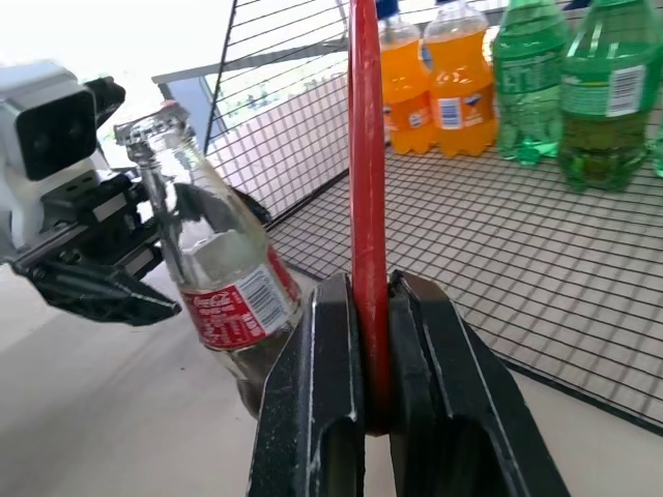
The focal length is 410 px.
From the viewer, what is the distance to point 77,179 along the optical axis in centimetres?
21.7

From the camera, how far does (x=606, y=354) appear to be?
0.684 feet

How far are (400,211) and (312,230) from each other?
0.08m

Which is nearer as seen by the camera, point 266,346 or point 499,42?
point 266,346

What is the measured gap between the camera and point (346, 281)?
0.08 metres

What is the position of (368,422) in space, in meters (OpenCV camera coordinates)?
(0.008, 0.031, 0.072)

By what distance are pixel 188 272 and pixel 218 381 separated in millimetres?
124

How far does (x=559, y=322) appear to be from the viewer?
0.760 ft

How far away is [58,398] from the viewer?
1.011 feet

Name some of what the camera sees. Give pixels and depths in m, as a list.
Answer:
- red bottle opener (368, 207): 0.077 m

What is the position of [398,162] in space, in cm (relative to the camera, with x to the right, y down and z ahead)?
(8.0, -9.5, 45.1)

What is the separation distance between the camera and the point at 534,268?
0.27m

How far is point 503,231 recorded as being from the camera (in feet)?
1.01

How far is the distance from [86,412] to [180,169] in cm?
21.8

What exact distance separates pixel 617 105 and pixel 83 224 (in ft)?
1.09

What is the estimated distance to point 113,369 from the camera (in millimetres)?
316

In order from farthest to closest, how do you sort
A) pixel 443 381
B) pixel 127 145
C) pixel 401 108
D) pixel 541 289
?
pixel 401 108 > pixel 541 289 > pixel 127 145 > pixel 443 381

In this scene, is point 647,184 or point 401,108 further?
point 401,108
